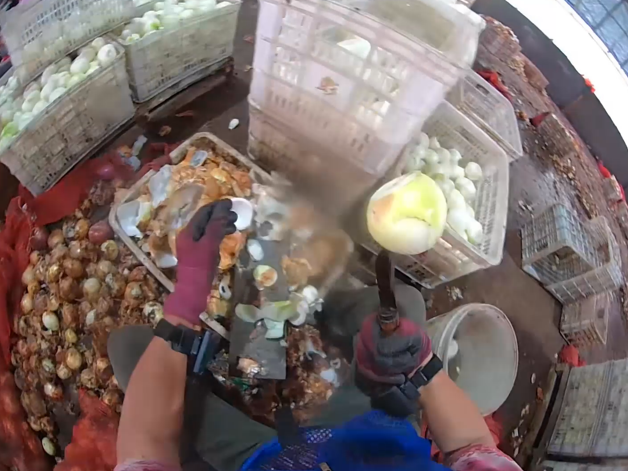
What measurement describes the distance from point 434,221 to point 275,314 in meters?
0.372

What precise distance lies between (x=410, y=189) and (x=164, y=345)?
0.324 meters

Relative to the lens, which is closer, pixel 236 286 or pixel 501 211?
pixel 236 286

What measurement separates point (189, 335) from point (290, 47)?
46.1cm

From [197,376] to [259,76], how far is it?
2.650ft

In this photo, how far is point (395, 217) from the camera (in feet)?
0.716

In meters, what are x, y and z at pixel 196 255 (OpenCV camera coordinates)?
(-0.149, 0.024, 0.324)

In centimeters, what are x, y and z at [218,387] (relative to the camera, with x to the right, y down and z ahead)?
(-29.3, 44.7, 69.1)

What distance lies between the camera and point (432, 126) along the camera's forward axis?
0.851 m

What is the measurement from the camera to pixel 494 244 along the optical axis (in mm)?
599

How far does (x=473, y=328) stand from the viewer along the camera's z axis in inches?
29.30

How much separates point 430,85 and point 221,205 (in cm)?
33.6

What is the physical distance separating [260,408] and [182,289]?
1.909 feet

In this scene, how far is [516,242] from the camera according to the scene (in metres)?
1.180

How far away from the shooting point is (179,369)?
0.948ft

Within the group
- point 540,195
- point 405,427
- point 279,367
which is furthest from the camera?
point 540,195

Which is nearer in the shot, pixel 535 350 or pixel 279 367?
pixel 279 367

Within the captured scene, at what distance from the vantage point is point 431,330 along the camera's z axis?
0.624 meters

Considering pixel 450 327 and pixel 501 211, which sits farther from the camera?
pixel 501 211

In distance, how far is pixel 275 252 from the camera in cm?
57.4

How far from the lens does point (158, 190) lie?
0.567 metres

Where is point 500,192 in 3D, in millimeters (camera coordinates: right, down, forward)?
(573, -140, 699)

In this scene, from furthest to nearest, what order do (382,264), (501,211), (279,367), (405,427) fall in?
(501,211) > (279,367) > (405,427) > (382,264)
